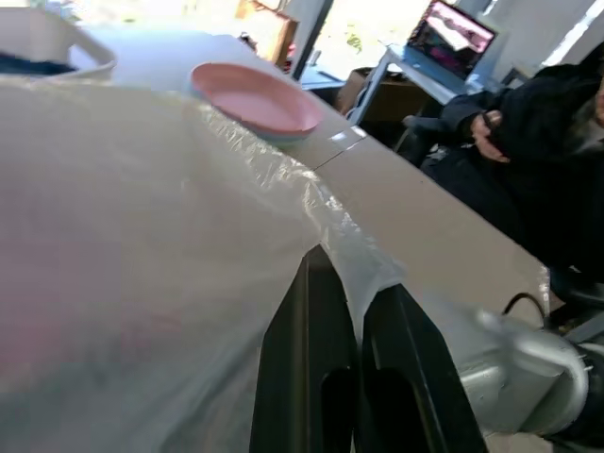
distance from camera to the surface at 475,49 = 135.4cm
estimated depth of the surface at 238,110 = 54.3cm
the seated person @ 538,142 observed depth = 84.1cm
